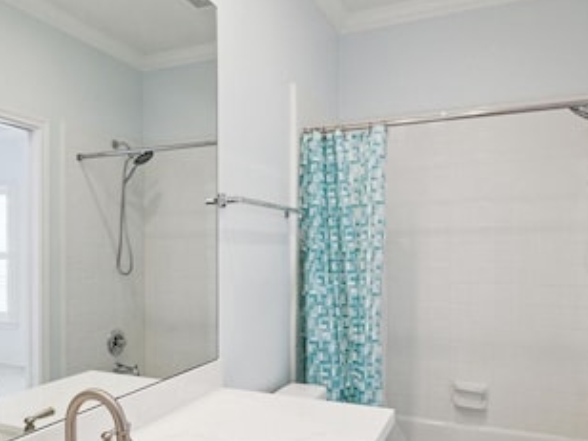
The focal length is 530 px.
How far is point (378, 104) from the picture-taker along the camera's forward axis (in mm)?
3213

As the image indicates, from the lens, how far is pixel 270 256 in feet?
7.46

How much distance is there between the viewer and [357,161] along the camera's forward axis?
258 centimetres

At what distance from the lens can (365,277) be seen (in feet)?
8.32

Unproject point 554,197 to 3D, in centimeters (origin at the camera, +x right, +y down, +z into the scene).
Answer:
(132, -11, 293)

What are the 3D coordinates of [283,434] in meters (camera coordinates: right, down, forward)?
(-0.03, 0.54, 1.31)

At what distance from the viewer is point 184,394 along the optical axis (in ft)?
5.10

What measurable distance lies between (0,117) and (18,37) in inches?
7.1

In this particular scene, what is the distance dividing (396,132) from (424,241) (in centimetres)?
66

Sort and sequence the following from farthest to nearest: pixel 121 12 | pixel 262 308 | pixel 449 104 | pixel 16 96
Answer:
pixel 449 104 → pixel 262 308 → pixel 121 12 → pixel 16 96

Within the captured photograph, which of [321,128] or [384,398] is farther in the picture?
[384,398]

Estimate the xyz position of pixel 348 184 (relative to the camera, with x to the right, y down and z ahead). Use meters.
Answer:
(0.24, -0.16, 2.57)

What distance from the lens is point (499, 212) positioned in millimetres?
3006

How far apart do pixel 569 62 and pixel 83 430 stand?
2.87 meters

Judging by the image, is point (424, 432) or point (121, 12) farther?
point (424, 432)

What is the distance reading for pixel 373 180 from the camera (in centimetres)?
255

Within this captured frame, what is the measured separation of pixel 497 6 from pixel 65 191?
265 centimetres

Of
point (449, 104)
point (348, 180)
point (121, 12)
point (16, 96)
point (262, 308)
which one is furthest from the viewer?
point (449, 104)

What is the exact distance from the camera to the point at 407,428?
295cm

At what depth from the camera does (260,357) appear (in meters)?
2.13

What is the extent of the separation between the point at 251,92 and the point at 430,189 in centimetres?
144

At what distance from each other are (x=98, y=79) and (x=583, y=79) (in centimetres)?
253
